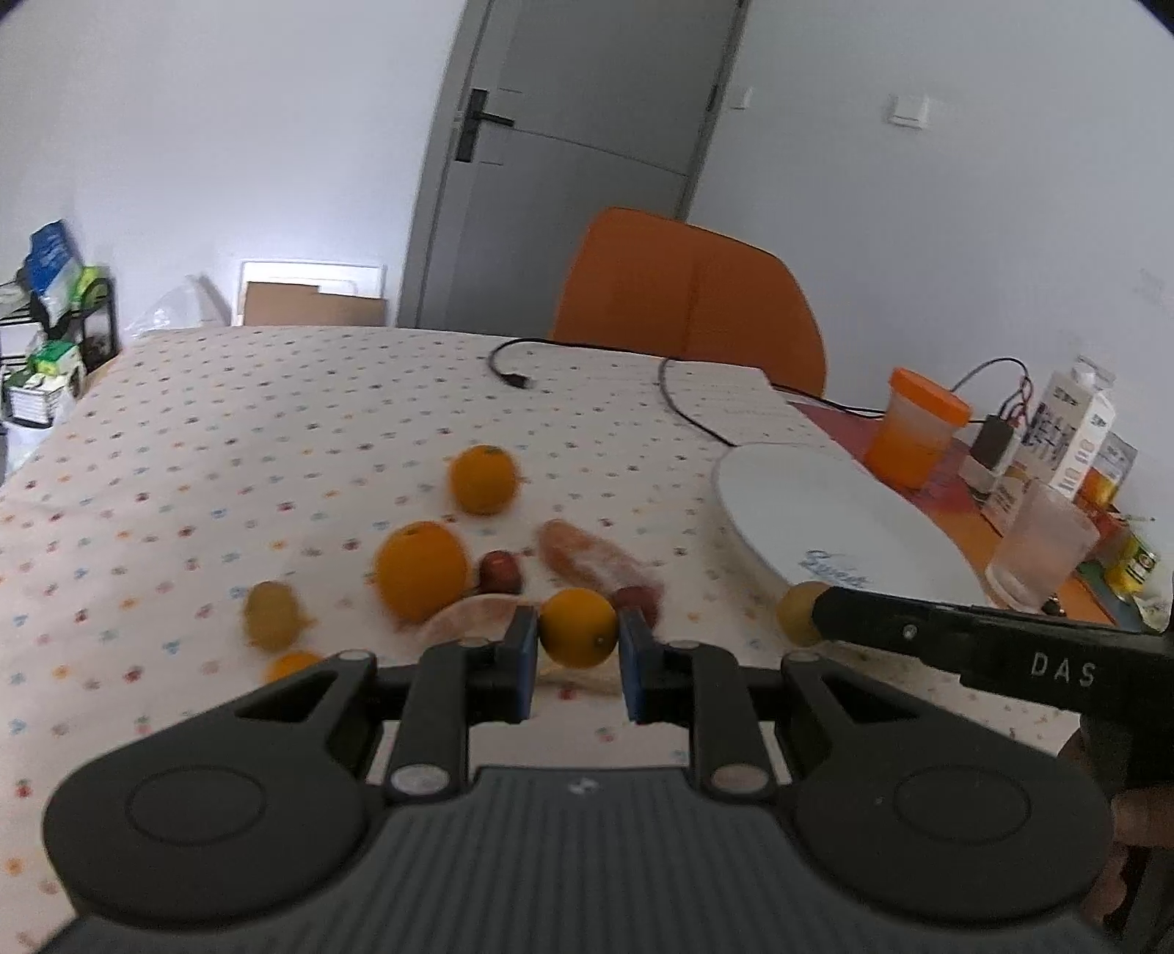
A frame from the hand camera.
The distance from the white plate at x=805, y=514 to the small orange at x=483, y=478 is 22.9 cm.
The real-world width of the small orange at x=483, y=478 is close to 3.7 cm.
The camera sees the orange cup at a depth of 48.1 cm.
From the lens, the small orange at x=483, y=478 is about 28.3 cm away.
